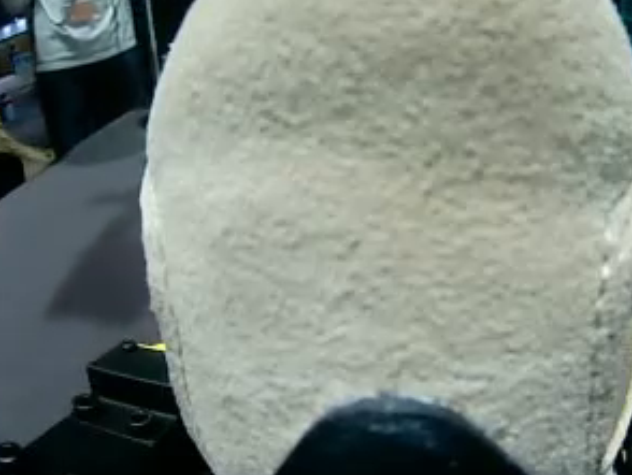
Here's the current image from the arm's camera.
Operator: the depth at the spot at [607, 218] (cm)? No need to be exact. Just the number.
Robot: 4
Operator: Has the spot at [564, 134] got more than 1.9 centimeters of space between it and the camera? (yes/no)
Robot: yes
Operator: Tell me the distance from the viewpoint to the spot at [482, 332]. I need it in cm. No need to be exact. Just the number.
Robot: 5
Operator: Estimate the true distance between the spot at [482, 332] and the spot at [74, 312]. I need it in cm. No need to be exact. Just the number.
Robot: 20
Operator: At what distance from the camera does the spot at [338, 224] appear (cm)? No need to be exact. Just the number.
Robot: 5
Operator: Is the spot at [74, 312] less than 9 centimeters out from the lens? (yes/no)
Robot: no
